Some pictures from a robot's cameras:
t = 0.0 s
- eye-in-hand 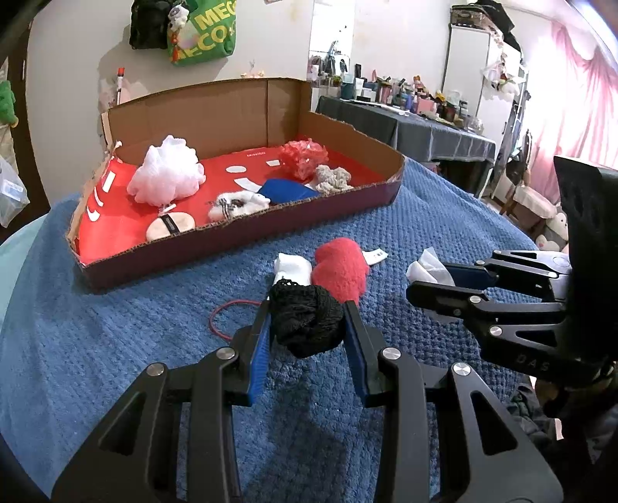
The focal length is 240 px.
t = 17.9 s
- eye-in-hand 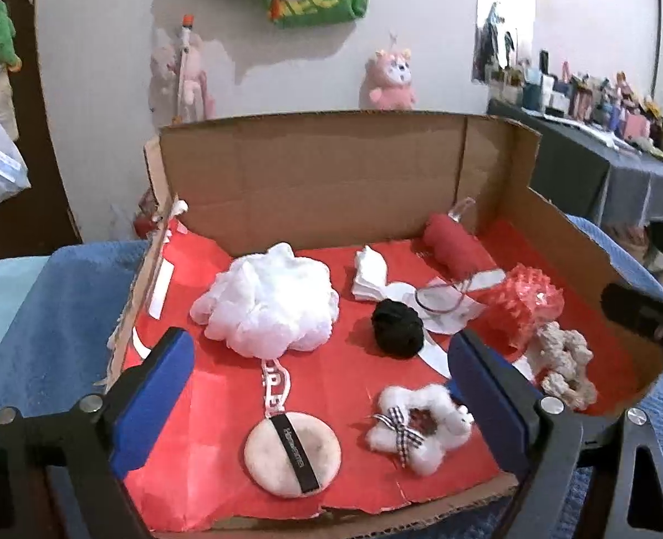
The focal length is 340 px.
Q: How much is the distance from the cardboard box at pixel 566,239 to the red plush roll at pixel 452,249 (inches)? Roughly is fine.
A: 4 inches
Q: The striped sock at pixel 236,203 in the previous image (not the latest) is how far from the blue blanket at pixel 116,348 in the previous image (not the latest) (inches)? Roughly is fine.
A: 7 inches
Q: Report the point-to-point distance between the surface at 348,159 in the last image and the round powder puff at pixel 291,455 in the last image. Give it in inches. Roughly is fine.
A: 9 inches
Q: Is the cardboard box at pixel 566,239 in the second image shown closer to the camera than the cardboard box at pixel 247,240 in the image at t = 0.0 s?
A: nope
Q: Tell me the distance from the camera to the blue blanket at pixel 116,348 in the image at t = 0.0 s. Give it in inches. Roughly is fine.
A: 5 inches
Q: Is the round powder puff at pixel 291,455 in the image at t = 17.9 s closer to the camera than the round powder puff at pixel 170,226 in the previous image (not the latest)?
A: yep
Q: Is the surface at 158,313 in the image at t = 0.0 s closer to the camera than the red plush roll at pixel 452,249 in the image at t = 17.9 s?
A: yep
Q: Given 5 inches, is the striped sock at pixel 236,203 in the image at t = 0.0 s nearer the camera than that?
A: nope
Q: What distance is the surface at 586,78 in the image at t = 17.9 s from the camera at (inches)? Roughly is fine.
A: 39 inches
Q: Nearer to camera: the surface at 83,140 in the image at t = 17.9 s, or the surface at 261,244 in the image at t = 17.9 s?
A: the surface at 261,244 in the image at t = 17.9 s
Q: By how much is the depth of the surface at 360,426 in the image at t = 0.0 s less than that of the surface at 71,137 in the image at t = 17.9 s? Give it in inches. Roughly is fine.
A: 36 inches
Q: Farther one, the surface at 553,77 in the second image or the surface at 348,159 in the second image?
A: the surface at 553,77 in the second image
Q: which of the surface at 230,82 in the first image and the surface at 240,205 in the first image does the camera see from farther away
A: the surface at 230,82 in the first image
